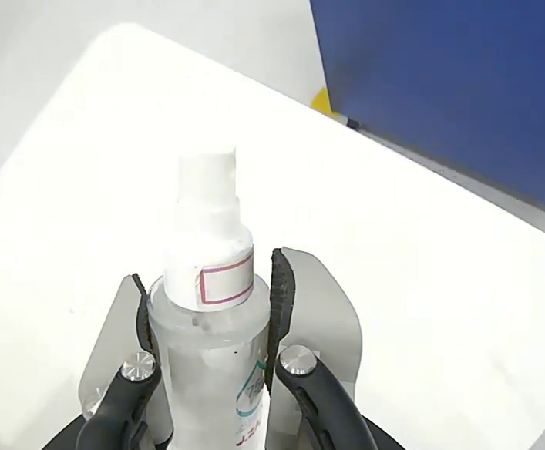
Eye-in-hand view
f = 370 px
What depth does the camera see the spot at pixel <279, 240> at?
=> The depth is 33 cm.
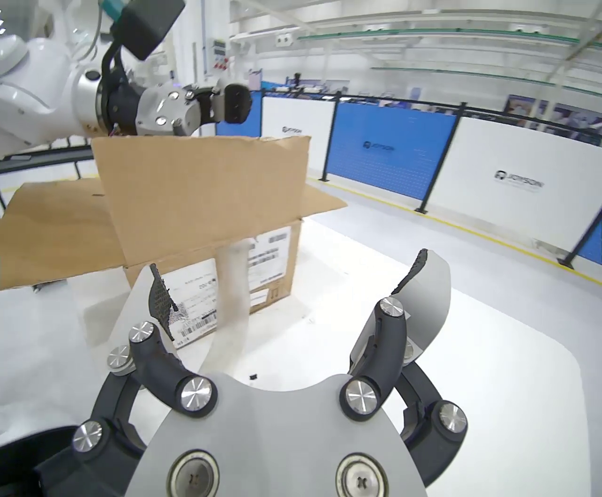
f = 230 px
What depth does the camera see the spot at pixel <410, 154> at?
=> The depth is 261 cm.
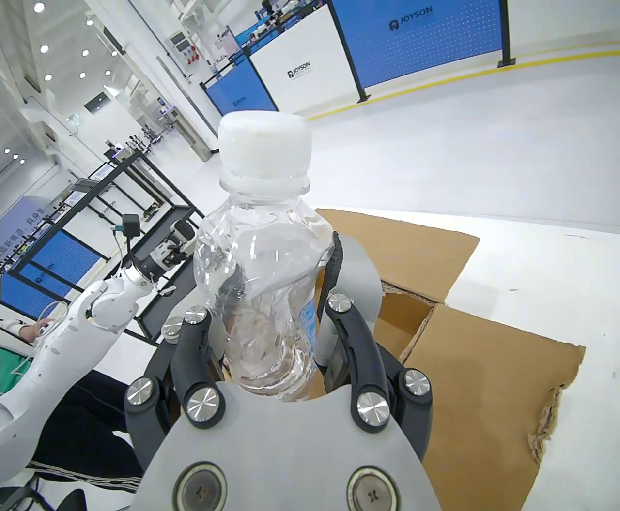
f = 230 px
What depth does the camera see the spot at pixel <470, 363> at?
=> The depth is 21 cm.
